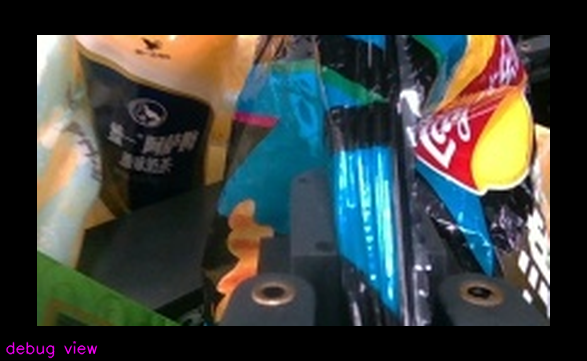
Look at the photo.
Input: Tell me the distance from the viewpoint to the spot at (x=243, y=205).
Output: 12.5 centimetres
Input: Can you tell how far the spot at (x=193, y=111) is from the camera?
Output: 20.1 centimetres
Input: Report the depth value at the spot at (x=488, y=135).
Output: 10.5 centimetres
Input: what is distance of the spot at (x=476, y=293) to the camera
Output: 7.7 centimetres
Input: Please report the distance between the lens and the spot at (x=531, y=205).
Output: 10.5 centimetres
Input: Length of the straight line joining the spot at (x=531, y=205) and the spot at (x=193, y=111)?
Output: 13.2 centimetres
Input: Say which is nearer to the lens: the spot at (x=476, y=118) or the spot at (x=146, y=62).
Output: the spot at (x=476, y=118)
